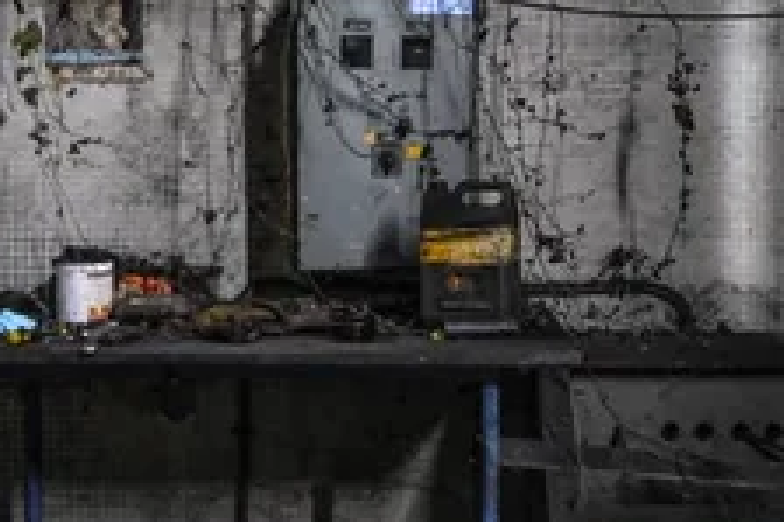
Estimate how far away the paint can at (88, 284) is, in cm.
304.1
